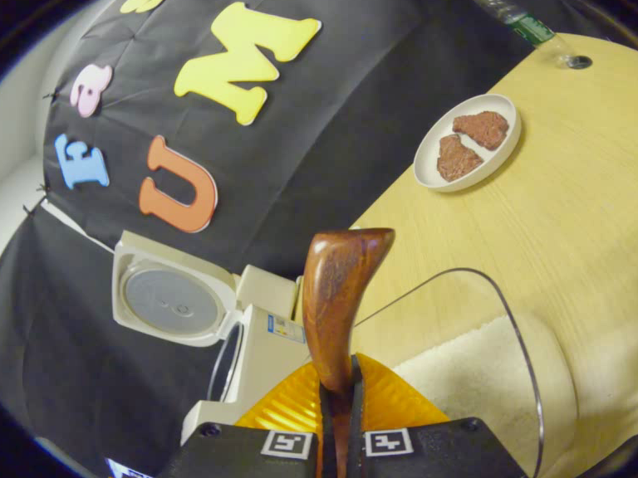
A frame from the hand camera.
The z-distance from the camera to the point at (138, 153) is 658mm.
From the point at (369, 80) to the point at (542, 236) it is 478mm.
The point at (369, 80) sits 458mm from the camera.
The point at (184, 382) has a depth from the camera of 868mm.
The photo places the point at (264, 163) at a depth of 632mm.
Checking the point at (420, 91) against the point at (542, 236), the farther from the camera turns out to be the point at (420, 91).
